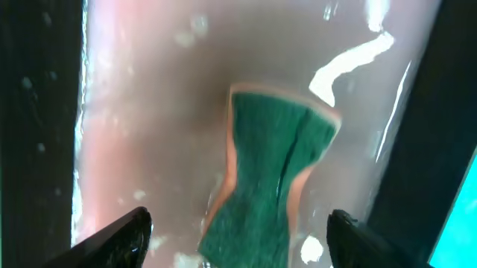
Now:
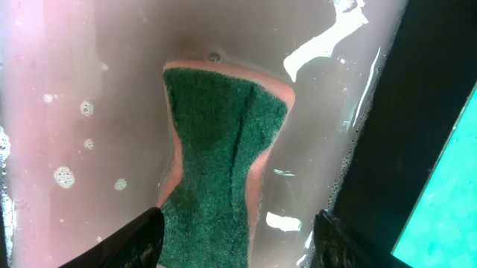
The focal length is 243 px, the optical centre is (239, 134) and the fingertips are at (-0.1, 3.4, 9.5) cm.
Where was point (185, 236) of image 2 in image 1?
[237, 238]
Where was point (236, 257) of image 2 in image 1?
[279, 262]
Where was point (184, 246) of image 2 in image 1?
[235, 248]
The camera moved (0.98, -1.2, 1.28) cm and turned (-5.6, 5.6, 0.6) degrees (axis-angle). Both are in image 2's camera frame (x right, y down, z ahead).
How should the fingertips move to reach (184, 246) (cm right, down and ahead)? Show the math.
In image 1: (235, 248)
Lens distortion: small
Corrected for the turn = (235, 248) rotated by (5.6, -5.6, -0.6) degrees = (213, 221)
Parallax in x = 213 - 184 = 29 px
Pixels from centre = 213 - 239 = -26 px
Depth = (focal length × move right - pixels from centre × move ahead) / parallax = (243 × 0.98 - (-26) × 1.28) / 29 = (238.14 - (-33.28)) / 29 = 271.42 / 29 = 9.4 cm
Right of the camera = (x - centre x) × depth / focal length = (184 - 239) × 9.4 / 243 = -2.1 cm
Down from the camera = (y - centre y) × depth / focal length = (246 - 134) × 9.4 / 243 = 4.3 cm
Offset = (right, down, depth) - fingertips = (-2.1, 4.3, 9.4) - (-0.1, 3.4, 9.5) = (-2.0, 0.9, -0.1) cm
Would the fingertips close on that exact spot? maybe
